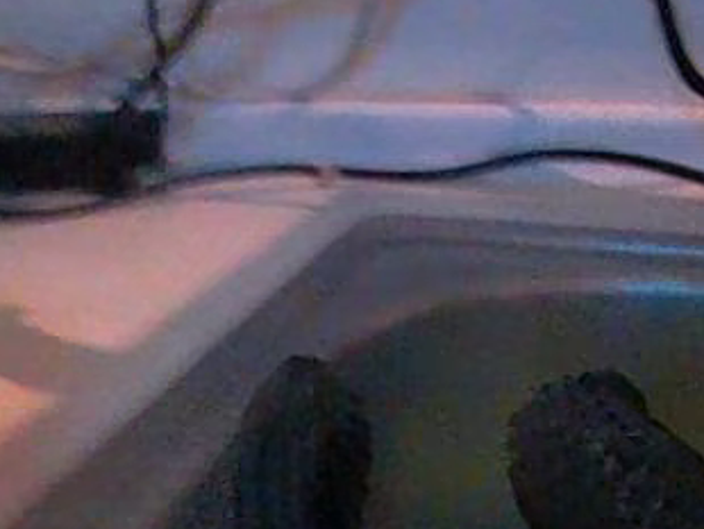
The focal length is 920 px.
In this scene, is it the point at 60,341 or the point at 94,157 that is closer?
the point at 60,341

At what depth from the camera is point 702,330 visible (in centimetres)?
33.0

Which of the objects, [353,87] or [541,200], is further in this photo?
[353,87]

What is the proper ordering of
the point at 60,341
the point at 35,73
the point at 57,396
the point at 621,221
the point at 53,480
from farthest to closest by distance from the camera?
1. the point at 35,73
2. the point at 621,221
3. the point at 60,341
4. the point at 57,396
5. the point at 53,480

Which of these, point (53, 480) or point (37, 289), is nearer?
point (53, 480)

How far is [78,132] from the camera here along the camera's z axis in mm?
483

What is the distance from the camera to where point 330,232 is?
401mm

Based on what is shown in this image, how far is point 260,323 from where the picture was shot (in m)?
0.332

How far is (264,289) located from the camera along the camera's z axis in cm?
36.0

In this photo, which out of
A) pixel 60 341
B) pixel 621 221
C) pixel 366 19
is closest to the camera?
pixel 60 341

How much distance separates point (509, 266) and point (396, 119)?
124 millimetres

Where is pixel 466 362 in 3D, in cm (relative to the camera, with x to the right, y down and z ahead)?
(4.3, 3.7, 34.0)

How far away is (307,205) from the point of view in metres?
0.430

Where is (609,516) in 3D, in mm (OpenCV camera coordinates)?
(21, 21, 73)

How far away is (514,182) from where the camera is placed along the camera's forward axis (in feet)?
1.402

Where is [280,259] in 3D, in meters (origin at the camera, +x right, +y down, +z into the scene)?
(-0.030, -0.001, 0.382)

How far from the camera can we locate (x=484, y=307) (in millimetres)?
343

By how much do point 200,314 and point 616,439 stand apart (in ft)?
0.903

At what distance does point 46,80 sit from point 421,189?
0.756ft

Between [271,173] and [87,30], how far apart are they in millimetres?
132

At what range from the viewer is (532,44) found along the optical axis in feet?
1.369

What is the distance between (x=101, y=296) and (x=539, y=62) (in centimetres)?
22.1

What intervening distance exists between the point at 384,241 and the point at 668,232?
0.382 feet
